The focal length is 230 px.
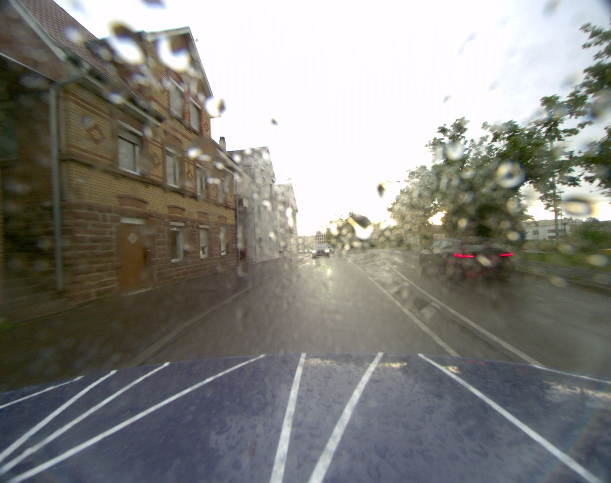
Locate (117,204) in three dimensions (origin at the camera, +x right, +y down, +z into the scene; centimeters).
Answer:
(-541, -106, 650)

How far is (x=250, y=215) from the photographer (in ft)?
56.3

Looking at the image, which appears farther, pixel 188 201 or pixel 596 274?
pixel 188 201

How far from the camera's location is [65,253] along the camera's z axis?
17.0 ft

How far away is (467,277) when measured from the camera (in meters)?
6.60

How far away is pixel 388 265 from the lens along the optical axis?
13383 mm

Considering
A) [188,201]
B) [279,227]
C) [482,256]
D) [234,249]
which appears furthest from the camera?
[279,227]

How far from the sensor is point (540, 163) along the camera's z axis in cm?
986

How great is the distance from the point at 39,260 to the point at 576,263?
15.6 m

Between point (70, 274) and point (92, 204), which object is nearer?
point (70, 274)

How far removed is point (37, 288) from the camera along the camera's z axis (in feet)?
17.5

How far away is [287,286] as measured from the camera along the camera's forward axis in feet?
27.7

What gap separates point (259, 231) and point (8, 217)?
44.5 feet

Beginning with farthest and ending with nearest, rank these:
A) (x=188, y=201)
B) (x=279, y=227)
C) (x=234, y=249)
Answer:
(x=279, y=227) > (x=234, y=249) > (x=188, y=201)

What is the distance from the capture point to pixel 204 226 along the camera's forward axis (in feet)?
34.9

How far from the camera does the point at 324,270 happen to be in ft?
39.4

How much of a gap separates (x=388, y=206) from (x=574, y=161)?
2057 centimetres

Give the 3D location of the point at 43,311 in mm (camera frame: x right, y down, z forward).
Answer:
(-5748, 1517, 4956)

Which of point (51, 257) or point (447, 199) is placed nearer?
point (51, 257)

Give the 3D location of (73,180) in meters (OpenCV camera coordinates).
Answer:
(-5.57, -1.46, 5.40)

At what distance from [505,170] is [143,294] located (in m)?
15.8

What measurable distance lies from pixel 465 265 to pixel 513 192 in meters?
7.73

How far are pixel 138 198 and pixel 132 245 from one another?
4.91ft
